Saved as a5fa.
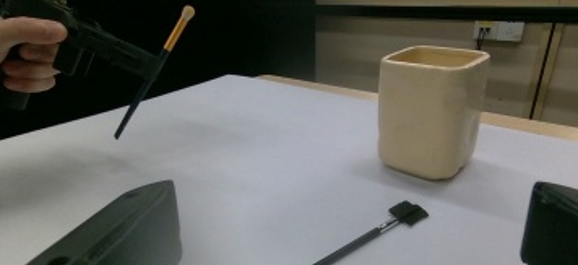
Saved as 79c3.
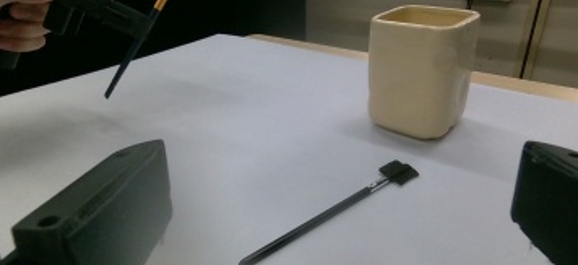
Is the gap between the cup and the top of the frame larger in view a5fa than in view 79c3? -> yes
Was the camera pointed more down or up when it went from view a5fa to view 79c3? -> down
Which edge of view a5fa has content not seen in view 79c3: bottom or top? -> top
